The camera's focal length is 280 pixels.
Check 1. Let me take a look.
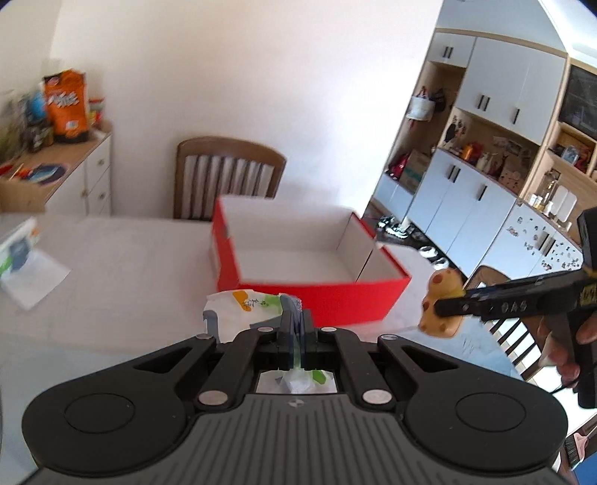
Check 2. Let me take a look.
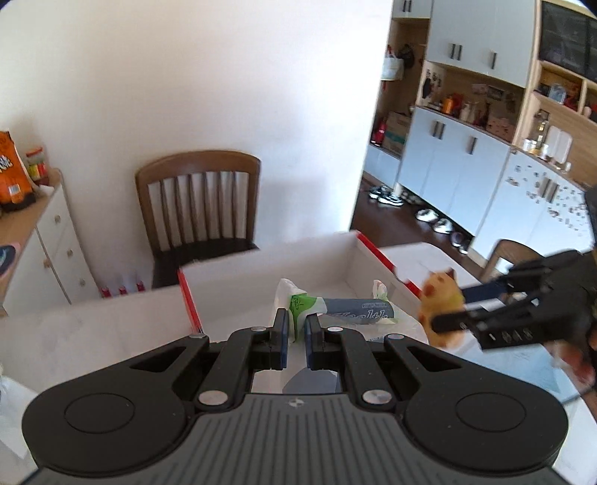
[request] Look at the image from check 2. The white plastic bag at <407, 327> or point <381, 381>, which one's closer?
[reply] point <381, 381>
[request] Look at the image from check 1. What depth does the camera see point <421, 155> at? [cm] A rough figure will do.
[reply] 253 cm
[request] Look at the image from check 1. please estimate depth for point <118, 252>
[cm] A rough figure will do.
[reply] 42 cm
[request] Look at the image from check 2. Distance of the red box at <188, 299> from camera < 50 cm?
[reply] yep
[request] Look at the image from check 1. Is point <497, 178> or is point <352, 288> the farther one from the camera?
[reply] point <497, 178>
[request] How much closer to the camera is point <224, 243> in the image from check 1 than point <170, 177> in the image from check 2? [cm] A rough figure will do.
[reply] 49 cm
